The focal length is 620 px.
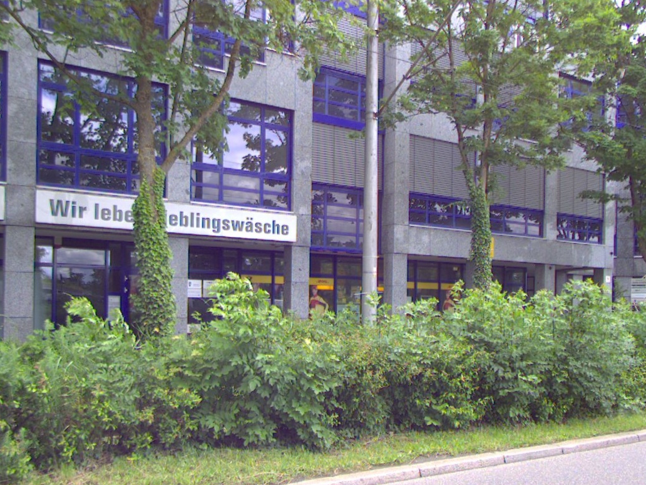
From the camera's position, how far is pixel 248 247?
19758 mm

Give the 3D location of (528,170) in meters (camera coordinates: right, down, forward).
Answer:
(7.62, -2.54, 23.97)

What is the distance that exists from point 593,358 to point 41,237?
550 inches

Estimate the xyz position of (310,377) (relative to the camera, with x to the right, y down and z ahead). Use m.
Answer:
(-0.13, 1.28, 5.99)

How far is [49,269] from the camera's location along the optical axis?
1614cm

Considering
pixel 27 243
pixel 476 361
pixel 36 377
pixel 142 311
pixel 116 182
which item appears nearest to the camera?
pixel 36 377

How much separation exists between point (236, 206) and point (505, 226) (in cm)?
1112

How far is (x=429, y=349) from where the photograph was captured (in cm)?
713

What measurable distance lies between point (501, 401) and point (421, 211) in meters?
13.4

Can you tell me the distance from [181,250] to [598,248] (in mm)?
18119

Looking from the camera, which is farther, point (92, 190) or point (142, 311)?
point (92, 190)

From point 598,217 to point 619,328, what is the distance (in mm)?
17858

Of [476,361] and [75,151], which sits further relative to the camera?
[75,151]

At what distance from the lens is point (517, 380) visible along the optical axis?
23.8ft

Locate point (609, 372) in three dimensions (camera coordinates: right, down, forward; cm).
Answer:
(415, 183, 917)

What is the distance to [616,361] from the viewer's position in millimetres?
8796

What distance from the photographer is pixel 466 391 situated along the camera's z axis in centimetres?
744

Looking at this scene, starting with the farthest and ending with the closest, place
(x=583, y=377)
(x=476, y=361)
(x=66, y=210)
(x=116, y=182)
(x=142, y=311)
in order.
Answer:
(x=116, y=182) > (x=66, y=210) > (x=142, y=311) > (x=583, y=377) > (x=476, y=361)

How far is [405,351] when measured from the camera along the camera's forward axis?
6.89 meters

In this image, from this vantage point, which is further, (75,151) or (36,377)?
(75,151)

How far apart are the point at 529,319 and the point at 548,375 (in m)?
0.74

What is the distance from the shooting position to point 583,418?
8113 mm

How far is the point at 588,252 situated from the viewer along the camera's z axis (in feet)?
84.2
